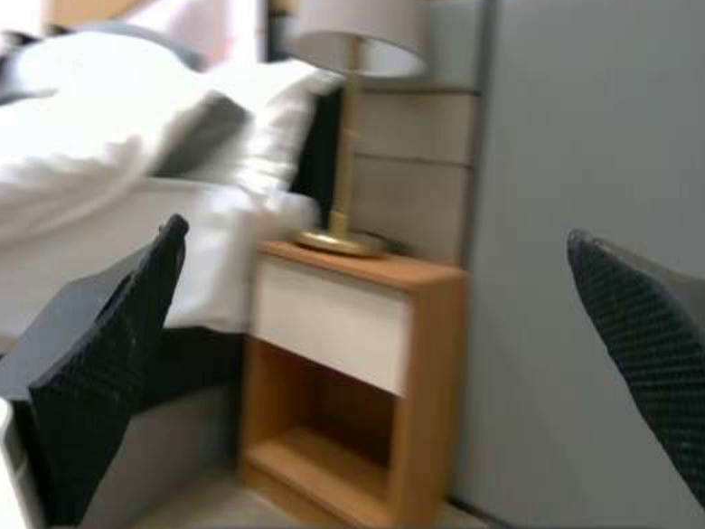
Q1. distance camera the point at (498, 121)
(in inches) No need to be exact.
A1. around 38 in

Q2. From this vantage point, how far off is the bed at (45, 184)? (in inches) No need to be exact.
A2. around 23 in

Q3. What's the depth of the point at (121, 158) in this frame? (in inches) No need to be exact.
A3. around 26 in

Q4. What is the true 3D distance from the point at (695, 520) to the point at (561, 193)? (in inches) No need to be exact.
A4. around 20 in

